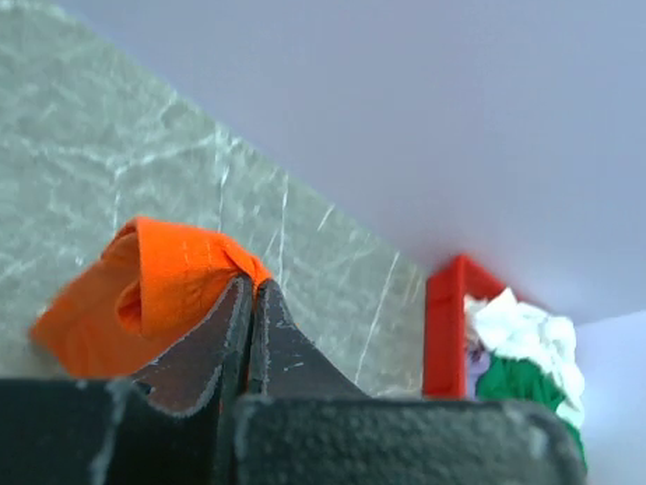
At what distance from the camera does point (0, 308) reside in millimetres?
451

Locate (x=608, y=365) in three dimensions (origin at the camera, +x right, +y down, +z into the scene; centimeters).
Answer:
(47.1, 20.3, 94.4)

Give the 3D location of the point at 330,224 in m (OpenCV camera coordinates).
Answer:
(0.010, -0.027, 0.804)

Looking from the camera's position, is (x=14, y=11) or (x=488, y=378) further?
(x=488, y=378)

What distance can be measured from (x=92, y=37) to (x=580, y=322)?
0.908m

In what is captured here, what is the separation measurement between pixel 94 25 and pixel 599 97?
22.90 inches

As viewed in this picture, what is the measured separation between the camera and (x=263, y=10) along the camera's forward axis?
580 millimetres

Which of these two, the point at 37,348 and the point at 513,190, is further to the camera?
the point at 513,190

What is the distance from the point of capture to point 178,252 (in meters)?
0.156

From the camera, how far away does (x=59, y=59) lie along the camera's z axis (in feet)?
1.885

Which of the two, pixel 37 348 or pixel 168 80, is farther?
pixel 168 80

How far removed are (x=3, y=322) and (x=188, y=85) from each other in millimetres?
365

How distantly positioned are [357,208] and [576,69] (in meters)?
0.348

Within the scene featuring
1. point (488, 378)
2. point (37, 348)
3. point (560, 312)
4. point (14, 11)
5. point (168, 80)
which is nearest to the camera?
point (37, 348)

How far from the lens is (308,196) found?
2.602ft

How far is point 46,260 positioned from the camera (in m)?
0.493

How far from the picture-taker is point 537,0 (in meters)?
0.537

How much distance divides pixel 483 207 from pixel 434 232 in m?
0.091

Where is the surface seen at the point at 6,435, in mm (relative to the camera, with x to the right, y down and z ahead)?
(-19, 11, 31)

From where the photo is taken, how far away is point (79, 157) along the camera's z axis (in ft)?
1.813

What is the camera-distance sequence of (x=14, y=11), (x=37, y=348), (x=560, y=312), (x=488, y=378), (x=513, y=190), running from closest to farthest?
(x=37, y=348)
(x=14, y=11)
(x=513, y=190)
(x=488, y=378)
(x=560, y=312)

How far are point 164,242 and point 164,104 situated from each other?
1.813ft

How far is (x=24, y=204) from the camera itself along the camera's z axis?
0.496 meters
